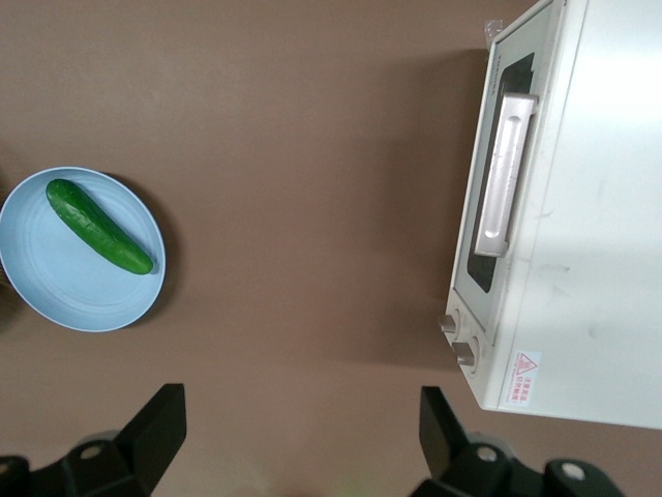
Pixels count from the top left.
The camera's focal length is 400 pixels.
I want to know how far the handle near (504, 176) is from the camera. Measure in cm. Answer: 32.6
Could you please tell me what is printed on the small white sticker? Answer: A red warning triangle and red characters
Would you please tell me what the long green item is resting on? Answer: It is resting on a light blue plate.
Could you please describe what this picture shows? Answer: A cucumber on a light blue plate sits on a brown surface across from a white toaster oven, with two black gripper fingers at the bottom edge.
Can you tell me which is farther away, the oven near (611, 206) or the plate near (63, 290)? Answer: plate
